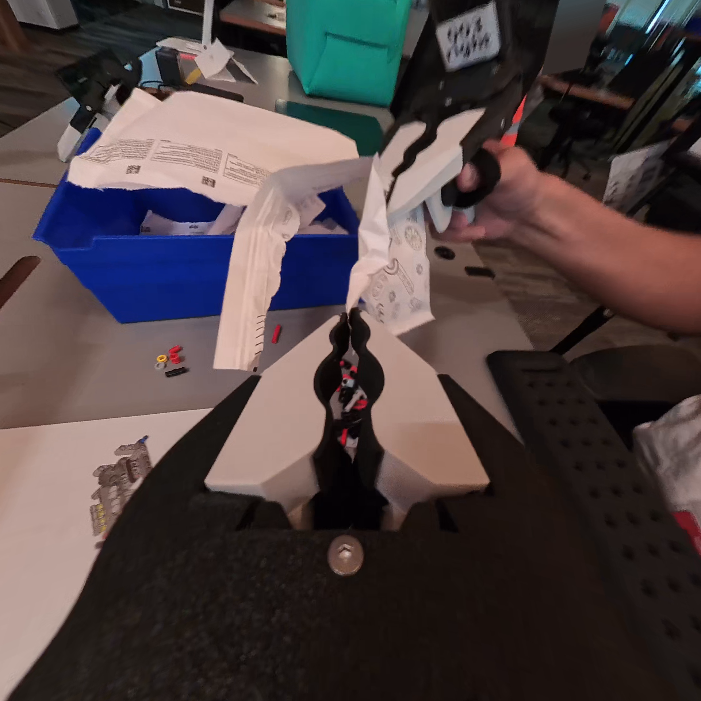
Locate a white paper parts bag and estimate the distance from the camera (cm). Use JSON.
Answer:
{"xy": [394, 273], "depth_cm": 18.8}

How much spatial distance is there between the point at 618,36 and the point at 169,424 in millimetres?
6429

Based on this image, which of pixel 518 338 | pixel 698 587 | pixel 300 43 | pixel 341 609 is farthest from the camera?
pixel 300 43

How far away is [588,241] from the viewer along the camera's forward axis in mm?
296

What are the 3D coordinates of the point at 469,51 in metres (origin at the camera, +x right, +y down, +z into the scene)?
(0.087, -0.218, 0.215)

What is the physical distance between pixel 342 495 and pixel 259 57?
1565 millimetres

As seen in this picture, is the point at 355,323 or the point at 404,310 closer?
the point at 355,323

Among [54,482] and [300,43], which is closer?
[54,482]

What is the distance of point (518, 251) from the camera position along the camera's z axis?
1.989 m

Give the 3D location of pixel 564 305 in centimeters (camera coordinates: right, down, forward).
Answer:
(122.9, -26.1, 169.0)

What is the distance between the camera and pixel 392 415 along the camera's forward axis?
0.082 m

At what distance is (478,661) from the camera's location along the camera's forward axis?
0.129ft

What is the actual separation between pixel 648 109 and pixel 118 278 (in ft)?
17.627

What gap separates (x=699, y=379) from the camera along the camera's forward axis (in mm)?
417

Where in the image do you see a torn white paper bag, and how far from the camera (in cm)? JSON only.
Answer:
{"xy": [212, 152], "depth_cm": 27.6}

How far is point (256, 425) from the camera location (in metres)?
0.079

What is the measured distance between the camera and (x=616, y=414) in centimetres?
39.3

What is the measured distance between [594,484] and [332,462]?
226 millimetres

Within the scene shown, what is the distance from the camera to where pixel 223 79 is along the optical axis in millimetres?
866

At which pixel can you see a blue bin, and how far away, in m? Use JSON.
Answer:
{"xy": [190, 265], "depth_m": 0.257}
